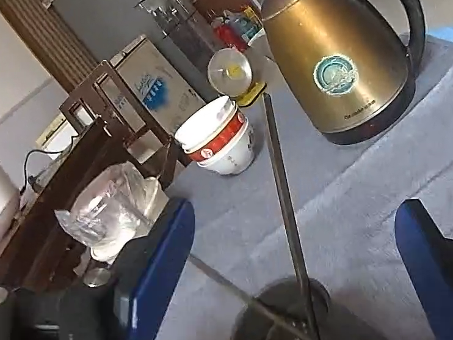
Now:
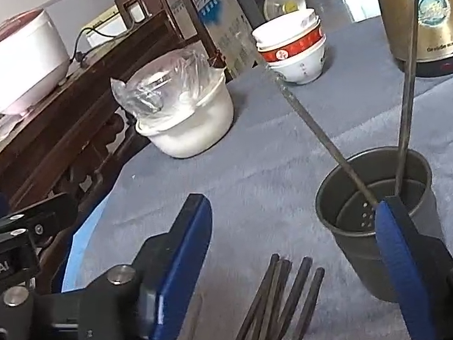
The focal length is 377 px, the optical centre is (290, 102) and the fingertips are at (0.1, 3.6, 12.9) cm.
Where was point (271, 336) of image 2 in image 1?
out of view
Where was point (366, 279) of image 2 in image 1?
out of view
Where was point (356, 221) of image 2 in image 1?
out of view
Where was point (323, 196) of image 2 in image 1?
[237, 339]
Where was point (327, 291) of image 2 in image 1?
out of view
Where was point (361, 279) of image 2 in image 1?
out of view
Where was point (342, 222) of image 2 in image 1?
out of view
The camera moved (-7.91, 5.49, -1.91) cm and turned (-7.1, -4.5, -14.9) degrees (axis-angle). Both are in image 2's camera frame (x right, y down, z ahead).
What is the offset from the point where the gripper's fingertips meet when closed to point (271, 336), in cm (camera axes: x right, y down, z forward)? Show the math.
In image 1: out of view, so can't triangulate
Depth by eye ~ 27.4 cm
Right of the camera ~ -1.6 cm
Down from the camera ~ 19.7 cm
Offset = (right, down, depth) - fingertips = (-1.6, 19.7, 27.4) - (0.1, 3.6, 12.9) = (-1.7, 16.1, 14.5) cm
Between the fingers? no
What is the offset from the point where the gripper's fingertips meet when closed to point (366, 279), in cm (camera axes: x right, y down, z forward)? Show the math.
In image 1: out of view, so can't triangulate
Depth by eye ~ 25.6 cm
Right of the camera ~ 5.7 cm
Down from the camera ~ 13.2 cm
Offset = (right, down, depth) - fingertips = (5.7, 13.2, 25.6) - (0.1, 3.6, 12.9) = (5.6, 9.6, 12.7) cm
Between the fingers? no
